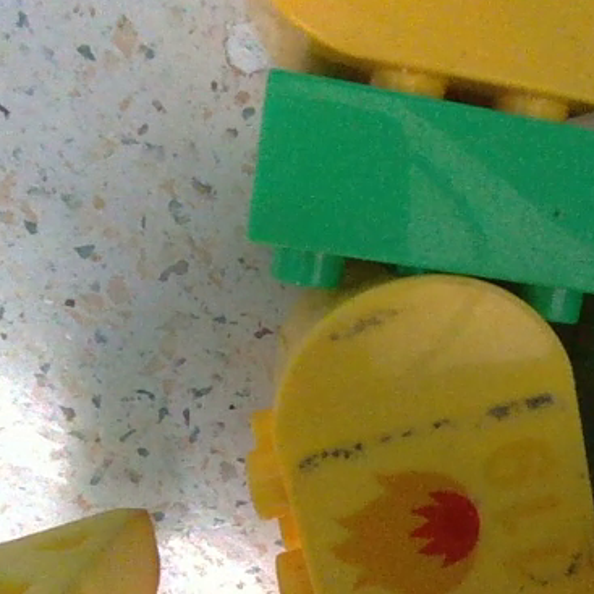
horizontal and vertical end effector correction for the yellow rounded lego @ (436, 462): 0.007 m right, 0.020 m up
